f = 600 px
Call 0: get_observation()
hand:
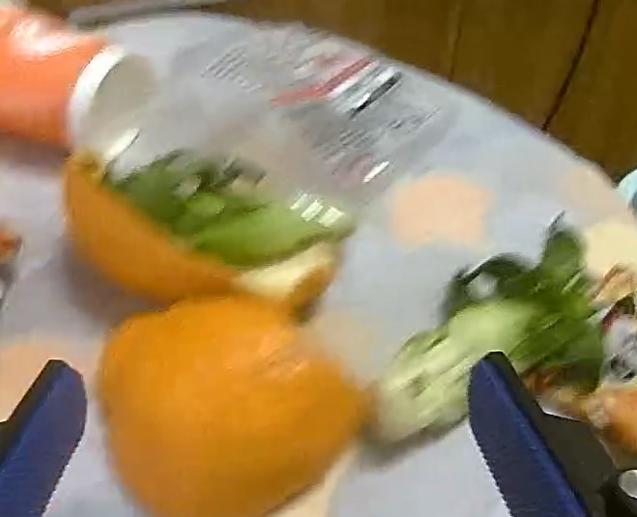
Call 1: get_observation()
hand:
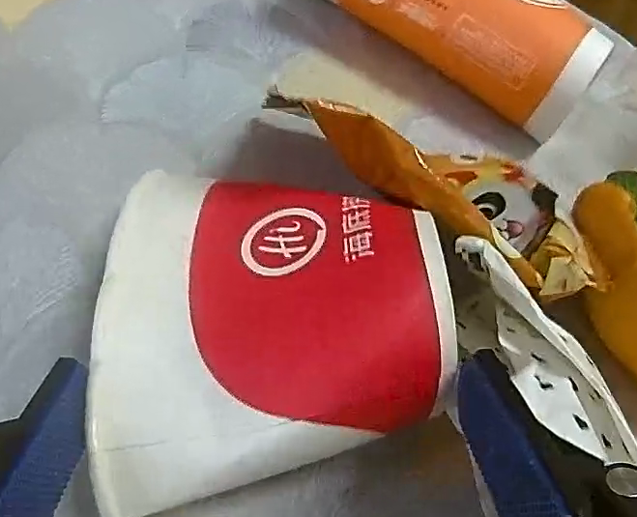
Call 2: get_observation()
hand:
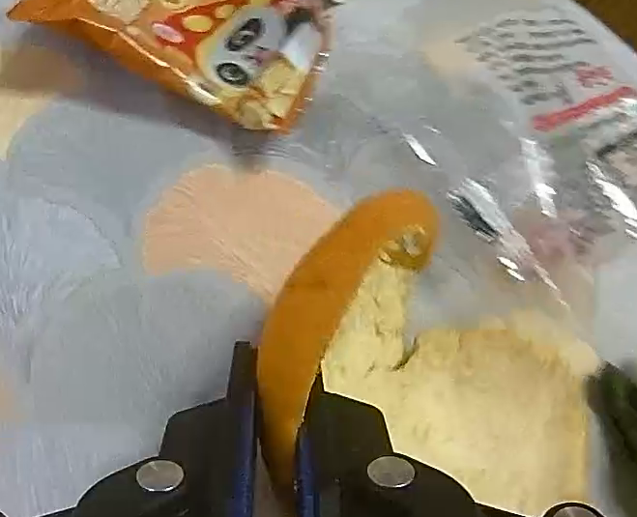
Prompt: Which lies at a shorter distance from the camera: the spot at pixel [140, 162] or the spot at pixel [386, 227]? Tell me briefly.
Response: It's the spot at pixel [386, 227].

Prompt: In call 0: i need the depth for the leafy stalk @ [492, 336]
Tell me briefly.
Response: Roughly 0.187 m from the viewpoint.

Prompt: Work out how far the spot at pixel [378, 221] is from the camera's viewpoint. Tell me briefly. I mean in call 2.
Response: 0.122 m, roughly.

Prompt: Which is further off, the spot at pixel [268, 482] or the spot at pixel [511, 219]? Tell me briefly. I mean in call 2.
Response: The spot at pixel [511, 219] is farther.

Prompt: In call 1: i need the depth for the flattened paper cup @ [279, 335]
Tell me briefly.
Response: That's 0.125 m.

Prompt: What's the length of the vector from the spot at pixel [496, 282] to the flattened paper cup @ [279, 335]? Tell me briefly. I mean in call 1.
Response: Close to 0.051 m.

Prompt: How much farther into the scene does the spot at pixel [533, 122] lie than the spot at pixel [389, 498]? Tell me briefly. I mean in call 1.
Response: The gap is 0.072 m.

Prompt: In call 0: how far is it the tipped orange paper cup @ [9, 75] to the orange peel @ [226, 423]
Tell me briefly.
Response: ~0.192 m

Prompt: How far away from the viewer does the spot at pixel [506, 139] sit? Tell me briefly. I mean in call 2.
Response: It's roughly 0.161 m from the lens.

